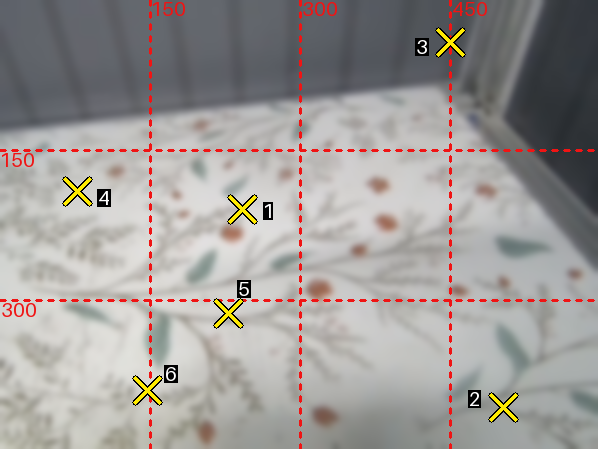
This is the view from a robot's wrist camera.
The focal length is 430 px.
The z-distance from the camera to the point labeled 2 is 212 mm.
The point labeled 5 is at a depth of 245 mm.
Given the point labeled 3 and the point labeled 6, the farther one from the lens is the point labeled 3.
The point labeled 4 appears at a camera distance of 325 mm.
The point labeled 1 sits 311 mm from the camera.
